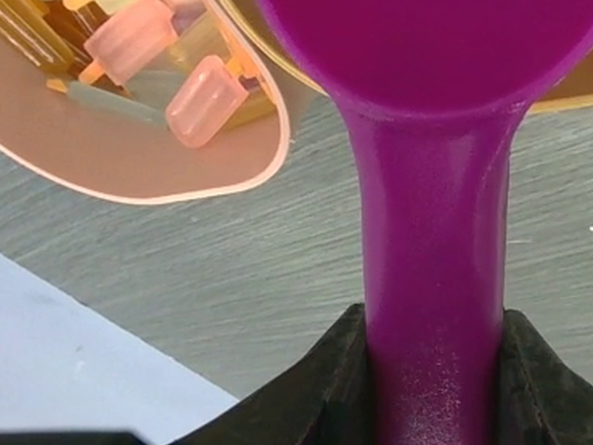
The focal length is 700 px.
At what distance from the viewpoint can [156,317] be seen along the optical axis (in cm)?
39.7

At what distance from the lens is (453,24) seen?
0.100 m

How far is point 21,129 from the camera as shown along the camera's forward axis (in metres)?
0.214

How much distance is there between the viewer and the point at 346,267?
0.288 m

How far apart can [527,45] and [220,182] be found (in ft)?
0.365

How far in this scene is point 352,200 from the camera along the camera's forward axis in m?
0.250

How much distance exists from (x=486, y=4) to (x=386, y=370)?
6.1cm

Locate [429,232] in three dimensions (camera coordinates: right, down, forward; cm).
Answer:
(2.1, 0.1, 10.6)

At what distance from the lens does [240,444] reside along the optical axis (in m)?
0.076

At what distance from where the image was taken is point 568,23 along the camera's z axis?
0.304 feet

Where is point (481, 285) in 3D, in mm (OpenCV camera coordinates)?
(30, 10, 109)

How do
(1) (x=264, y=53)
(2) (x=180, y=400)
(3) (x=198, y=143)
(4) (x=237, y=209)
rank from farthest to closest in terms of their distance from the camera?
(2) (x=180, y=400) → (4) (x=237, y=209) → (3) (x=198, y=143) → (1) (x=264, y=53)

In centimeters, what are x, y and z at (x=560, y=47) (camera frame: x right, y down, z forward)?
(3.7, -2.5, 9.3)

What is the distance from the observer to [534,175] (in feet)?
0.674

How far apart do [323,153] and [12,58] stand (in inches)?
3.65

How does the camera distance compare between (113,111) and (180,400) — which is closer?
(113,111)

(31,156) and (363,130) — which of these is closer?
(363,130)

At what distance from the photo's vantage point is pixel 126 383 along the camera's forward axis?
51.0 centimetres

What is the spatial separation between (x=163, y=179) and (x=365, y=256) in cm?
10.7

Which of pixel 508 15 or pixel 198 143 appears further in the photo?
pixel 198 143

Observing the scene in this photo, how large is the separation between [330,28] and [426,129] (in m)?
0.021

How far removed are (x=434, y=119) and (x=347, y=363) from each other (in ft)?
0.126

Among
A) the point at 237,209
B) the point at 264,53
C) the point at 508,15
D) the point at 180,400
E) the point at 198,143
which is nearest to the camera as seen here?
the point at 508,15
